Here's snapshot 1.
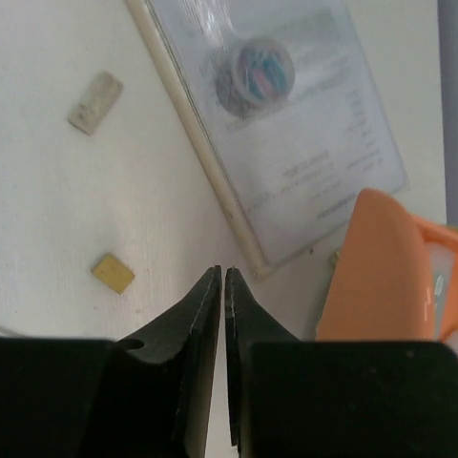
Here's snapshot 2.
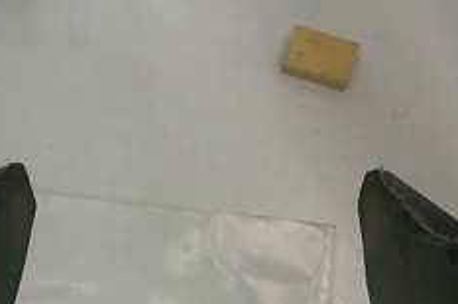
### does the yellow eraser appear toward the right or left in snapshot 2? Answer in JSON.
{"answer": "right"}

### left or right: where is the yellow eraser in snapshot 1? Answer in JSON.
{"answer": "left"}

